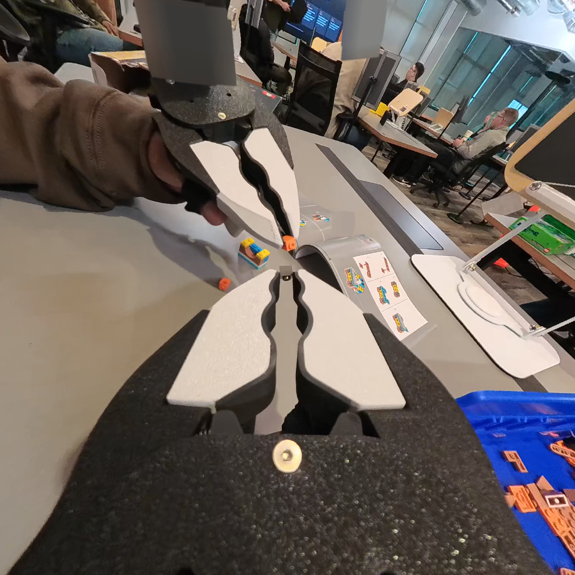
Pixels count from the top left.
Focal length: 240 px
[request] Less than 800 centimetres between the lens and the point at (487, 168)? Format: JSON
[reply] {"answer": true}
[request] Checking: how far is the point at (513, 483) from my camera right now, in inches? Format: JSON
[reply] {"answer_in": 8.2}
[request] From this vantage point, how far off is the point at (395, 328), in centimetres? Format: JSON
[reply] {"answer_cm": 28.7}
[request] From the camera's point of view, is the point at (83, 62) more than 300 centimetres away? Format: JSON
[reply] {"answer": false}
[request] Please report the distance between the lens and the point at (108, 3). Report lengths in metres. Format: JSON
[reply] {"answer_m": 1.819}
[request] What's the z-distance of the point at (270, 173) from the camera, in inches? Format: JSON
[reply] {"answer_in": 7.2}
